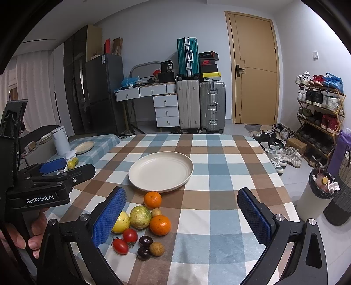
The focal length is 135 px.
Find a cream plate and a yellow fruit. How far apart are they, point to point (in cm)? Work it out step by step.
Cream plate: pixel (161, 171), depth ≈ 41.3 cm
Yellow fruit: pixel (122, 221), depth ≈ 21.4 cm
Difference across the image ≈ 8.9 cm
Depth difference = 41.3 - 21.4 = 19.9 cm
Straight-line distance = √(difference across the image² + depth difference²) = √(8.9² + 19.9²) = 21.8 cm
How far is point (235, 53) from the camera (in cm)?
165.5
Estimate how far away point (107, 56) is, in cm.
146.1
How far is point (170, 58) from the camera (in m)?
1.845
